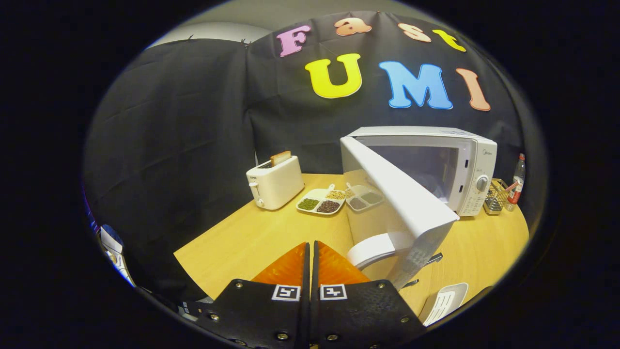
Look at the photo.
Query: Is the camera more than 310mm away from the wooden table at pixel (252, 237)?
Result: Yep
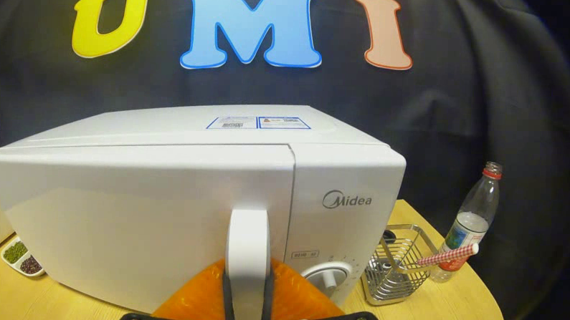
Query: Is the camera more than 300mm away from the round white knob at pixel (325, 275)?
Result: Nope
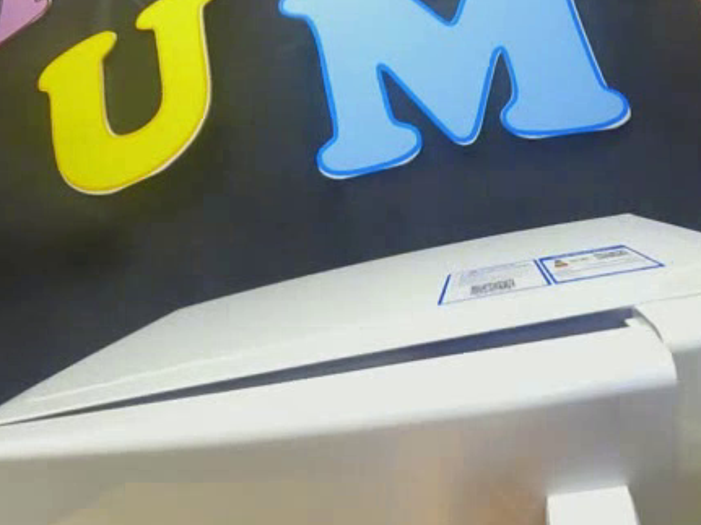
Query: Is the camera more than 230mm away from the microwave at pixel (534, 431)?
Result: Nope
